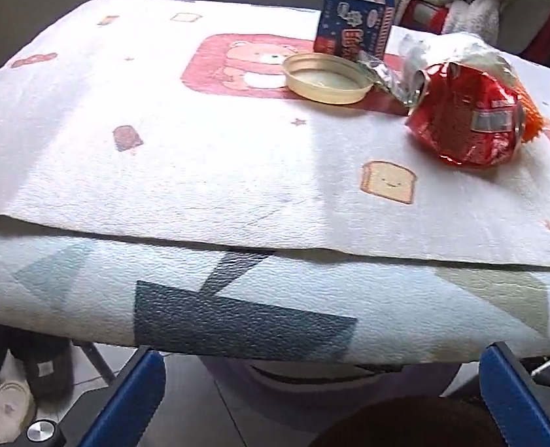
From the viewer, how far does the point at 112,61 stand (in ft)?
1.29

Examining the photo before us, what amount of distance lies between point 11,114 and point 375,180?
33.5cm

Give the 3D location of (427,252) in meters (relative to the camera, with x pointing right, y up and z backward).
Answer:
(0.095, -0.018, -0.238)

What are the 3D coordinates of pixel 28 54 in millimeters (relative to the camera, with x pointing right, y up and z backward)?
(-316, 211, -406)

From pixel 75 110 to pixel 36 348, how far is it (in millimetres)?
525

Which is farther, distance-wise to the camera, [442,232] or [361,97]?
[361,97]

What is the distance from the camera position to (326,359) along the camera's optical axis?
0.653ft

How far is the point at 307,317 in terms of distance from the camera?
20.7cm

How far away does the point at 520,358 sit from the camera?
0.20 meters

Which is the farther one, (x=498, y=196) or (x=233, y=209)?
(x=498, y=196)

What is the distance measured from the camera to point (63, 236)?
8.87 inches

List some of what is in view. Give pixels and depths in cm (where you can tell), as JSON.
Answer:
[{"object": "yellow lid", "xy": [325, 86]}, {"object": "blue carton", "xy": [355, 16], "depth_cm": 38.5}, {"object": "crushed red can", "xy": [465, 119], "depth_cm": 31.1}]

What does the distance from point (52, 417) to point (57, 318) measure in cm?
55.0

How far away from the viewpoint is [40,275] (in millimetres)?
208

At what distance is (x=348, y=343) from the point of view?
20.1cm

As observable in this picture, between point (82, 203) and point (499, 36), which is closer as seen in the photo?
point (82, 203)

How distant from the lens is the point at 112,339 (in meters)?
0.20

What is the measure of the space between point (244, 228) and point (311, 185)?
6.1cm
